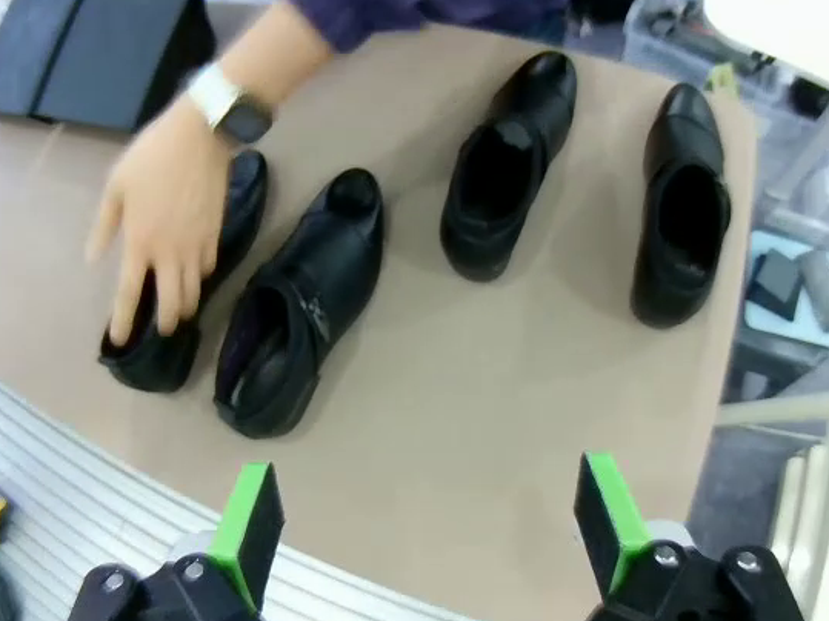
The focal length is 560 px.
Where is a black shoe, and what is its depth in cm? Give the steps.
Position in the image: (503, 160)
Edge pixels: (465, 143), (542, 178)
Apparent span = √((542 − 465)² + (178 − 143)²) = 85 px
True span ≈ 7.3 cm
Distance from the camera = focal length × true span / apparent span = 560 × 7.3 / 85 = 48.1 cm
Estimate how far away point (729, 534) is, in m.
1.187
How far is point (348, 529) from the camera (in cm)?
48.0
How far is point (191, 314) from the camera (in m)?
0.480
